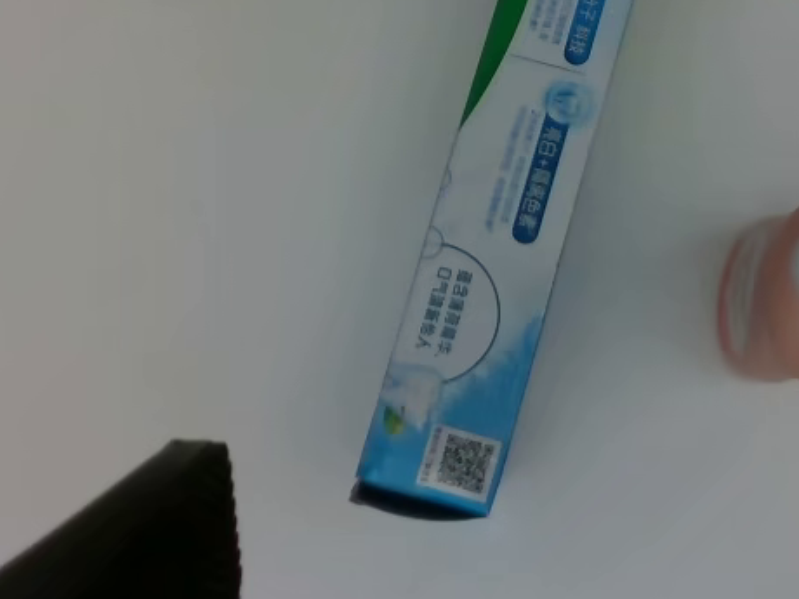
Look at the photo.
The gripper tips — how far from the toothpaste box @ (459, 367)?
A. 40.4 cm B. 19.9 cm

B. 19.9 cm

